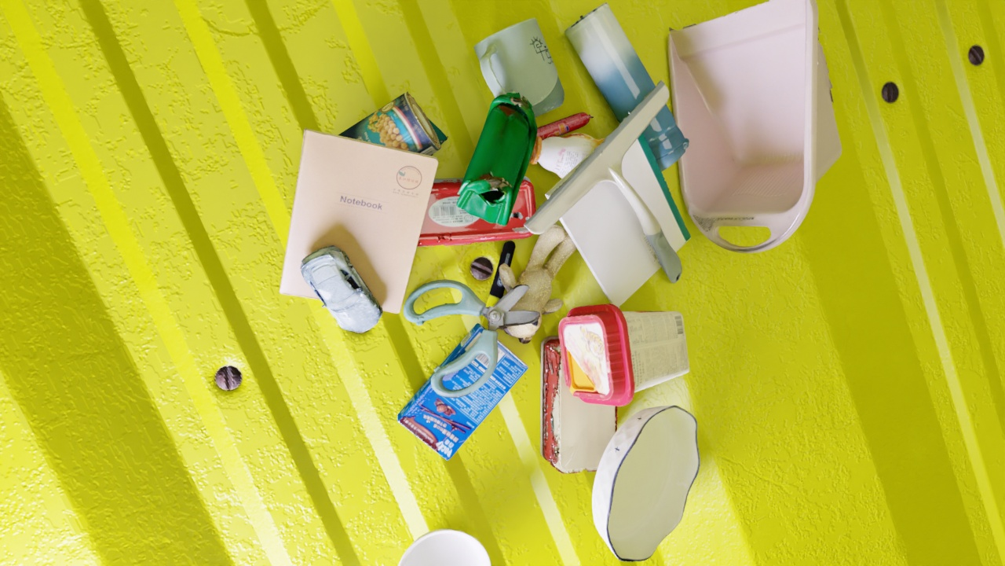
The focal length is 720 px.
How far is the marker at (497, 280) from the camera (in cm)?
92.1
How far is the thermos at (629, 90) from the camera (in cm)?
92.3
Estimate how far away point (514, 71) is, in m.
0.823
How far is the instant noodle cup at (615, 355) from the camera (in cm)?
85.7
